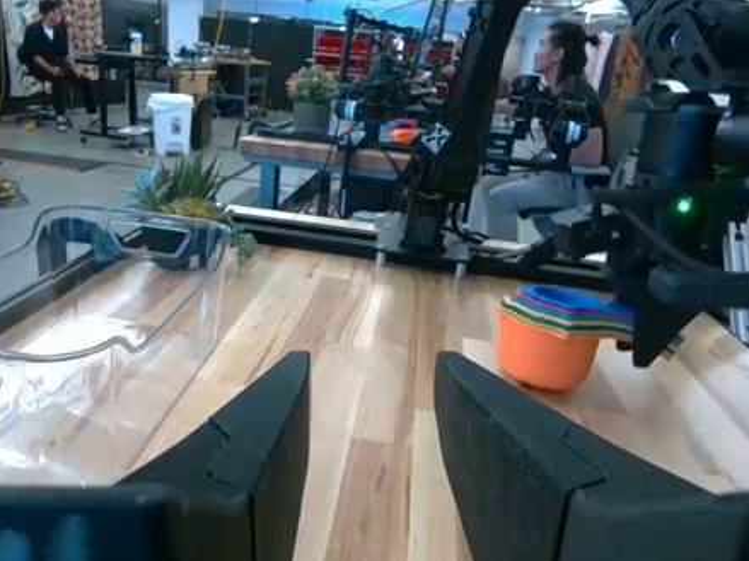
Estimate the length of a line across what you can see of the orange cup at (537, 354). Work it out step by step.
Actual size ~ 7.8 cm
Endpoints: (497, 343), (589, 369)
Size in pixels = sqrt((589 - 497)**2 + (369 - 343)**2) = 96 px
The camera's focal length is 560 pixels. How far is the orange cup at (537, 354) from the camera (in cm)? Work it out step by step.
Distance = focal length * actual size / size in pixels = 560 * 7.8 / 96 = 45.5 cm
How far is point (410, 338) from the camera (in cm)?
55.1
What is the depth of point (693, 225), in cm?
40.5
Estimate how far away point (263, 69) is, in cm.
433.7
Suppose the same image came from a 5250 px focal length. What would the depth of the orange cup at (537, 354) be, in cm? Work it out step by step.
Distance = focal length * actual size / size in pixels = 5250 * 7.8 / 96 = 426.6 cm
